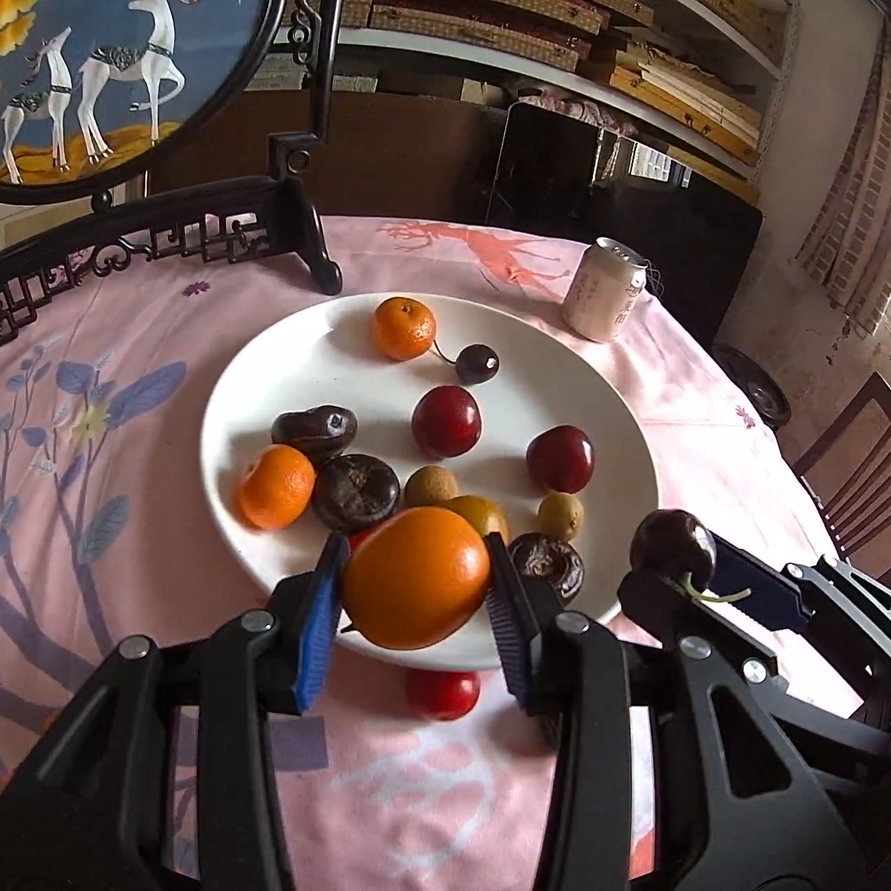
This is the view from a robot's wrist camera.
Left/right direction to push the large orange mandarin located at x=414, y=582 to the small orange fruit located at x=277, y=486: left.
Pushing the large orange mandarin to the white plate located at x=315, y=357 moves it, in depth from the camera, farther
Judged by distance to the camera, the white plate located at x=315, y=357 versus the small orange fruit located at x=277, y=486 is farther.
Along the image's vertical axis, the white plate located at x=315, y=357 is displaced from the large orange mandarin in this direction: up.
